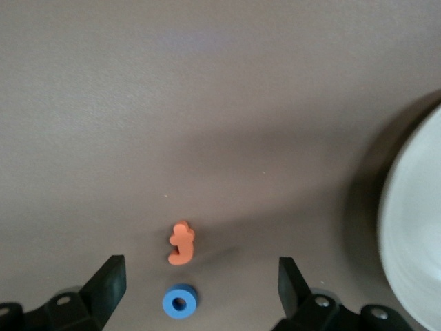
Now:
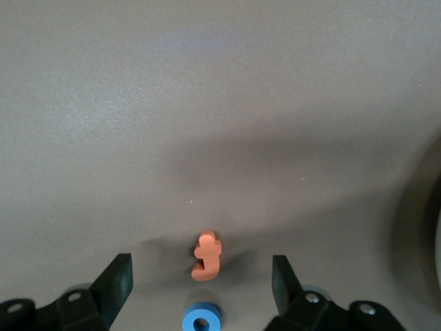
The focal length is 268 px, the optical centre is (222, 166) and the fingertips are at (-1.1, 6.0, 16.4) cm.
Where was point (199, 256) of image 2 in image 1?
[174, 243]
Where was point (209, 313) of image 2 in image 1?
[185, 293]
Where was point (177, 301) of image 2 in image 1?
[156, 283]
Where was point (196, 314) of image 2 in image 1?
[174, 294]
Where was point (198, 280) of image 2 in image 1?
[174, 264]
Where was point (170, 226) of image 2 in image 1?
[148, 218]
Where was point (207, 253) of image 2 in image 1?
[181, 240]
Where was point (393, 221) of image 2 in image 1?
[343, 208]
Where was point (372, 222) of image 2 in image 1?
[326, 210]
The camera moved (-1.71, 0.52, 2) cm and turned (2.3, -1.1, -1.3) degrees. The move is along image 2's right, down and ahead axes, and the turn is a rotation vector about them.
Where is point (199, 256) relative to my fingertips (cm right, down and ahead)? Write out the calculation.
Same point in image 1: (174, 243)
Lens distortion: small
With the camera's turn undone = (174, 243) rotated by (-2.3, 1.1, 1.3) degrees = (177, 253)
Parallax in x = 177 - 199 = -22 px
Pixels from centre = 177 - 222 = -45 px
Depth = (focal length * move right - pixels from centre * move ahead) / parallax = (268 * (-1.71) - (-45) * 2) / (-22) = (-458.28 - (-90)) / (-22) = -368.28 / (-22) = 16.7 cm
Right of the camera = (x - centre x) * depth / focal length = (199 - 222) * 16.7 / 268 = -1.4 cm
Down from the camera = (y - centre y) * depth / focal length = (256 - 166) * 16.7 / 268 = 5.6 cm
From the fingertips = (right, down, depth) - fingertips = (-1.4, 5.6, 16.7) - (-1.1, 6.0, 16.4) = (-0.3, -0.4, 0.3) cm
Between the fingers? yes
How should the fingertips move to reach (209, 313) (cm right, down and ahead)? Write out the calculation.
Same point in image 1: (185, 293)
Lens distortion: small
With the camera's turn undone = (185, 293) rotated by (-2.3, 1.1, 1.3) degrees = (186, 305)
Parallax in x = 186 - 209 = -23 px
Pixels from centre = 186 - 222 = -36 px
Depth = (focal length * move right - pixels from centre * move ahead) / parallax = (268 * (-1.71) - (-36) * 2) / (-23) = (-458.28 - (-72)) / (-23) = -386.28 / (-23) = 16.8 cm
Right of the camera = (x - centre x) * depth / focal length = (209 - 222) * 16.8 / 268 = -0.8 cm
Down from the camera = (y - centre y) * depth / focal length = (313 - 166) * 16.8 / 268 = 9.2 cm
From the fingertips = (right, down, depth) - fingertips = (-0.8, 9.2, 16.8) - (-1.1, 6.0, 16.4) = (0.3, 3.2, 0.4) cm
Between the fingers? no
